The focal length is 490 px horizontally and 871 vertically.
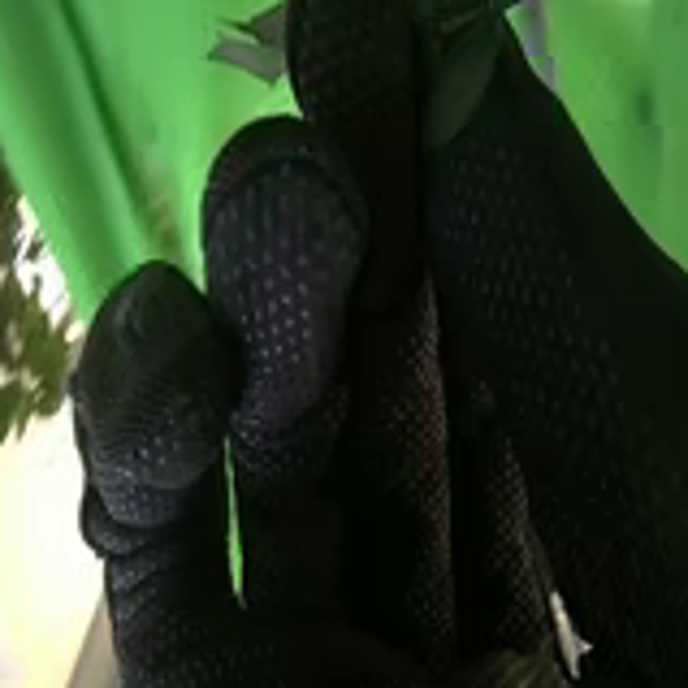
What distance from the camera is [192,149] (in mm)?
1298

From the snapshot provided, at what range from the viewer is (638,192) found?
1381 millimetres

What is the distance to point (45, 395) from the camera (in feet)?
9.756

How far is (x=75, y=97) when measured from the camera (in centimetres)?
124.9

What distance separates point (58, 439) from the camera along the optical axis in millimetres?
3209

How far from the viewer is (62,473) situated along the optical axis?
3.220 m

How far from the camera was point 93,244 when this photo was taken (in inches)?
52.17

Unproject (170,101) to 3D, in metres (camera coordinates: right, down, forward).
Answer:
(-0.449, -0.355, 1.267)

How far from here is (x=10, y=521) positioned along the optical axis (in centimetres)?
281.2

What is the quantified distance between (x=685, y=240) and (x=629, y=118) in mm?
303

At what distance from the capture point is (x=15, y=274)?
290.4 centimetres

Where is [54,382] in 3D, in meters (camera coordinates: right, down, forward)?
(-1.791, 0.134, 3.031)

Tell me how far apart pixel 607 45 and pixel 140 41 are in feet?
3.984

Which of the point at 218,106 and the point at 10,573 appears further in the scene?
the point at 10,573

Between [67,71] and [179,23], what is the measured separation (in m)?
0.297

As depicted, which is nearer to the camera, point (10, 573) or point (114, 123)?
point (114, 123)

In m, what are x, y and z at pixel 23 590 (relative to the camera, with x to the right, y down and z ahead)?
(-1.840, 0.796, 2.825)

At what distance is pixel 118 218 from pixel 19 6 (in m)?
0.354

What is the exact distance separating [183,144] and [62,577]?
8.350 ft

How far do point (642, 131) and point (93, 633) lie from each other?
3.522 metres
